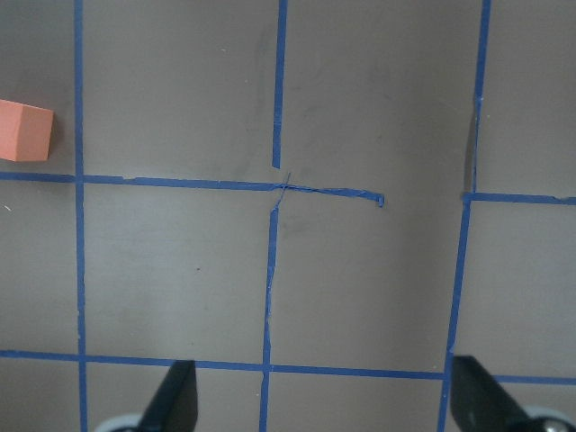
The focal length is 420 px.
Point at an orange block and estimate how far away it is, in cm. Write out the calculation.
Pixel: (24, 123)
Edge pixels: (19, 160), (27, 105)
Apparent size = sqrt((27 - 19)**2 + (160 - 105)**2) = 56 px
Actual size ~ 6.2 cm
Distance = focal length * actual size / apparent size = 420 * 6.2 / 56 = 46.5 cm
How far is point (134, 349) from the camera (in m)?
0.552
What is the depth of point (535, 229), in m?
0.521
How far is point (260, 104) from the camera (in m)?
0.505
